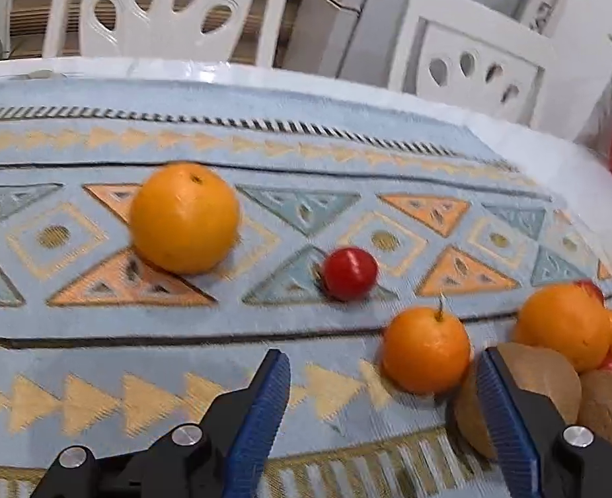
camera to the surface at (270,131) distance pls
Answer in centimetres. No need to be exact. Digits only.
32

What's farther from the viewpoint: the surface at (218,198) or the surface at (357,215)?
surface at (357,215)

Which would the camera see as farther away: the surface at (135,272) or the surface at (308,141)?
surface at (308,141)

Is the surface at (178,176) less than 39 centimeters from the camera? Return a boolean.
True

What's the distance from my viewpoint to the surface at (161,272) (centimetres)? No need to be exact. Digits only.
20

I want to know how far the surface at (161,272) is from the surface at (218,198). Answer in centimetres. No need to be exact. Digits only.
5

